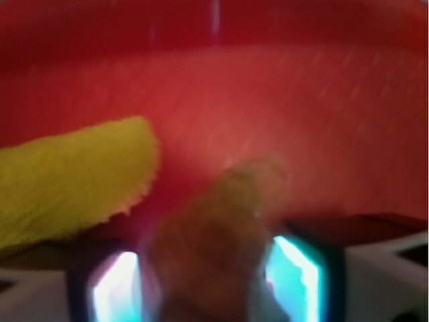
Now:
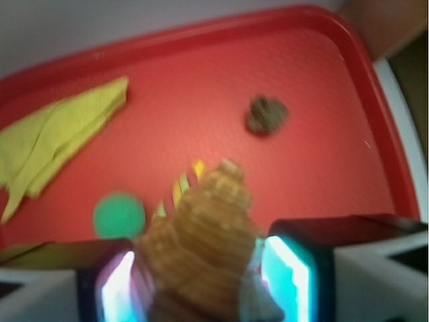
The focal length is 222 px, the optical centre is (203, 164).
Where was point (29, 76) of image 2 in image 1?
out of view
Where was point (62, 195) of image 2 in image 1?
out of view
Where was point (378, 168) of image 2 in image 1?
out of view
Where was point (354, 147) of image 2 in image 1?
out of view
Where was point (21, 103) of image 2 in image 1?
out of view
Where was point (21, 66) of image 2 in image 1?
out of view
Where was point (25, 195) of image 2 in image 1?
out of view
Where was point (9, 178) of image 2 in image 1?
out of view
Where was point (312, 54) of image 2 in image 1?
out of view
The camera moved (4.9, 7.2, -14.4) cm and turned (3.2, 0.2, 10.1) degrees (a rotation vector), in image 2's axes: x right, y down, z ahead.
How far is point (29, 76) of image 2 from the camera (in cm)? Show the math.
Match in image 1: out of view, so can't triangulate
Depth ≈ 20.3 cm
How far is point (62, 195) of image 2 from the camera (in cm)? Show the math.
Match in image 1: out of view, so can't triangulate
Depth ≈ 20.0 cm
